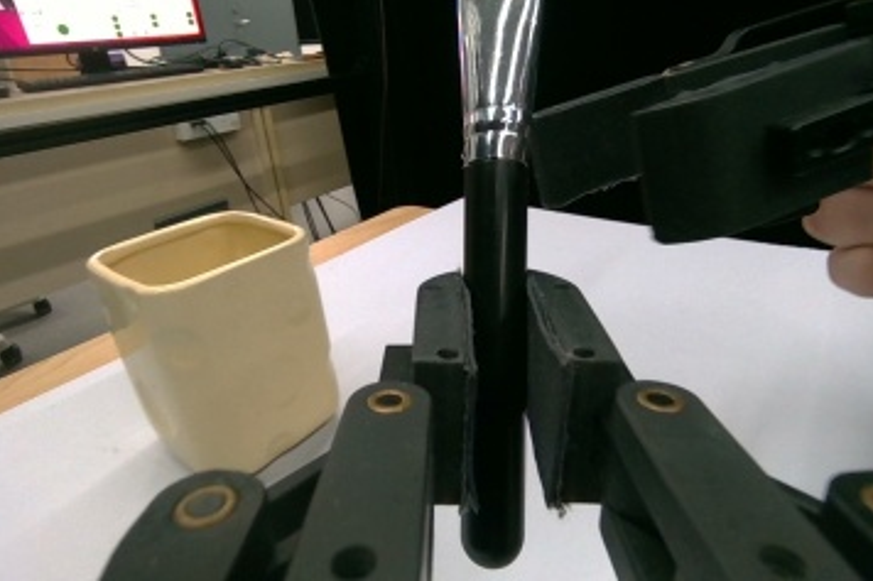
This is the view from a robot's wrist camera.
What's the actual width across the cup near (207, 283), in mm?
93 millimeters
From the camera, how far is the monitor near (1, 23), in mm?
1338 millimeters
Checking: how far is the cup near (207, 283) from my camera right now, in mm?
212 millimeters
